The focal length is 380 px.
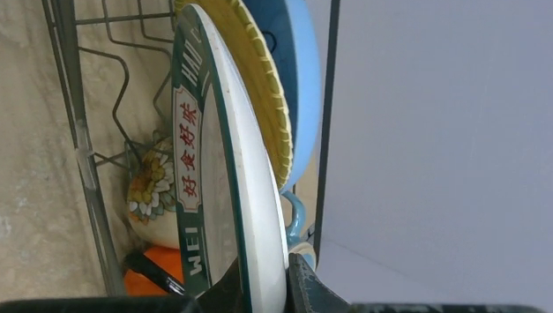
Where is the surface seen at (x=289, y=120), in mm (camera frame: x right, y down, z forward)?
(9, -24, 254)

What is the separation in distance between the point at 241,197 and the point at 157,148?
0.270 metres

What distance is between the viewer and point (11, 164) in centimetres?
28.1

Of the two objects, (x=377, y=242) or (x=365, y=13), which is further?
(x=377, y=242)

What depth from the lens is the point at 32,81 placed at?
0.277 meters

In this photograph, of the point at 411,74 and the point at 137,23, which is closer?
the point at 137,23

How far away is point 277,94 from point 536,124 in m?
0.350

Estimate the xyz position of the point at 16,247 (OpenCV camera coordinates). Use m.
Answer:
(-0.206, 0.072, 0.300)

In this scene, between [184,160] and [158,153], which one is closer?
[184,160]

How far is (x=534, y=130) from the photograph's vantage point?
0.424 metres

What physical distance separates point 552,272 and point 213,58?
57.7 cm

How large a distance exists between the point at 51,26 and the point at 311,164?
0.451 meters

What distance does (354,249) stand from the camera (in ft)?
2.417

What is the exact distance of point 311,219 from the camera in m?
0.728

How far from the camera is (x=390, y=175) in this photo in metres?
0.587

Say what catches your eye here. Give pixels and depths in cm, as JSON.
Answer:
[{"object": "flowered white bowl", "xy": [150, 196], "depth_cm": 32.8}, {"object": "white green-rimmed plate", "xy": [238, 165], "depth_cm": 9.8}, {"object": "yellow plate", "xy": [251, 59], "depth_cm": 22.4}]

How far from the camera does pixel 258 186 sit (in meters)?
0.099

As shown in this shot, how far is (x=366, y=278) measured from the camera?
696mm
